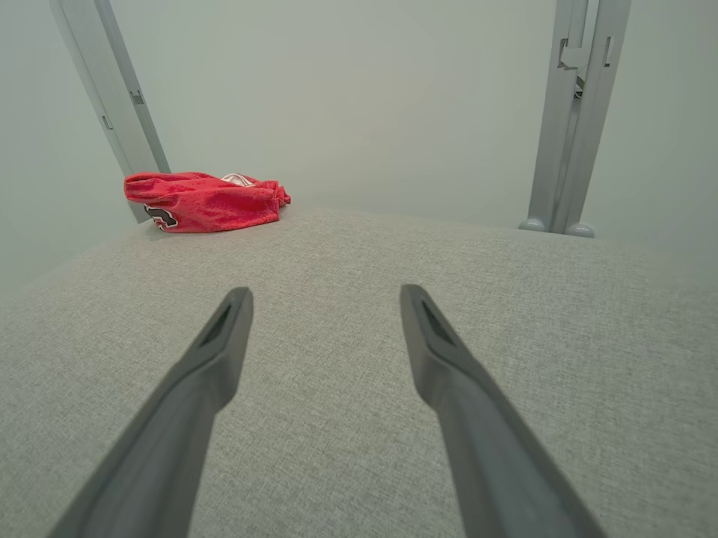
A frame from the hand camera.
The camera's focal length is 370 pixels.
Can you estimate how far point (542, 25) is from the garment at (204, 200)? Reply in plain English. 49.2 cm or so.
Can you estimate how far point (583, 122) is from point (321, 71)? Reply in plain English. 42.9 cm or so.
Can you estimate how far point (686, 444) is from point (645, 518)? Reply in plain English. 4.5 cm or so.
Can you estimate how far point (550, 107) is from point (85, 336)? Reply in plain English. 63.7 cm or so.
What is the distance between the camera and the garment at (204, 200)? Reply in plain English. It's about 40.2 cm away.
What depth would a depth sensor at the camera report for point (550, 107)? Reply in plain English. Roughly 55.3 cm.
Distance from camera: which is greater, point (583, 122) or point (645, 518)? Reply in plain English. That would be point (583, 122).
